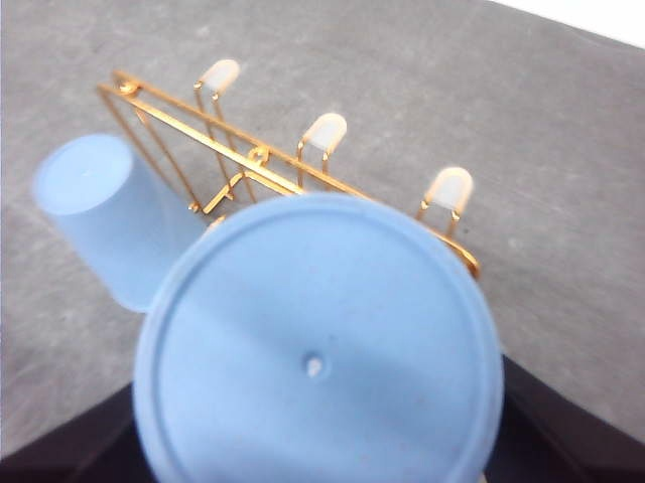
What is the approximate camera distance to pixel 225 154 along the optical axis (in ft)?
0.73

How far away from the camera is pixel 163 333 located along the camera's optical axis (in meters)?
0.07

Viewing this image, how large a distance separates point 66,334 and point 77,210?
6.79 inches

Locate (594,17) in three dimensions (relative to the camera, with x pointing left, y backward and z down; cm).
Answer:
(-27.5, -47.8, -23.4)

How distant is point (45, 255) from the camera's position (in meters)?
0.40

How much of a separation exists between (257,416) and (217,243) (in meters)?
0.03

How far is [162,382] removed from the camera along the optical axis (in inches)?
2.77

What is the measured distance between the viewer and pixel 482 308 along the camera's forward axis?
0.07 m

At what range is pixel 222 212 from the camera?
410 mm

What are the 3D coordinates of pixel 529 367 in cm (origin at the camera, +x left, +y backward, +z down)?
(-14.3, -33.1, 9.3)

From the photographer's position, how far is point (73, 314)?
1.223 ft

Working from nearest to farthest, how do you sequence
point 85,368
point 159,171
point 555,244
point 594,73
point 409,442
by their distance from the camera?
point 409,442, point 85,368, point 555,244, point 159,171, point 594,73

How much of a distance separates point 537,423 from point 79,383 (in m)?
0.36

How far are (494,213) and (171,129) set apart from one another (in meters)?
0.32

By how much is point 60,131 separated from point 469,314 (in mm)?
506

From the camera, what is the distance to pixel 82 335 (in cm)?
36.4

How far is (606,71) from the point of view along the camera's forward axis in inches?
18.01

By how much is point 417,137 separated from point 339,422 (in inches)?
15.51

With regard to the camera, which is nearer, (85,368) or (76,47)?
(85,368)

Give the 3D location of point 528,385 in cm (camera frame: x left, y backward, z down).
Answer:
(-3.6, -8.5, 2.7)

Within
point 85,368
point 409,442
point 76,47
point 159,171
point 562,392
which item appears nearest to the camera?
point 409,442

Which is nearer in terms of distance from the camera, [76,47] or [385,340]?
[385,340]

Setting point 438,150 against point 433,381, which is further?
point 438,150
